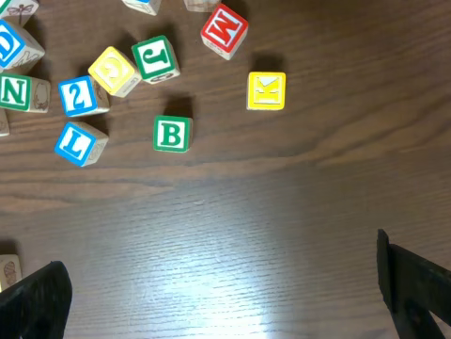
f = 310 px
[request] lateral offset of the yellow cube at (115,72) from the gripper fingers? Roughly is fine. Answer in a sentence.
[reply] That's 86 mm to the left.
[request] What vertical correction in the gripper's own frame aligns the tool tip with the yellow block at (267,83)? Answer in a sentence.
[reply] You'd move 30 mm up.
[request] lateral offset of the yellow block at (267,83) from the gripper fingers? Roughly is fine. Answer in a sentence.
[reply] That's 42 mm to the right.
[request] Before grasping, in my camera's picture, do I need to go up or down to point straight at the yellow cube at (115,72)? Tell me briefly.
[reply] Up.
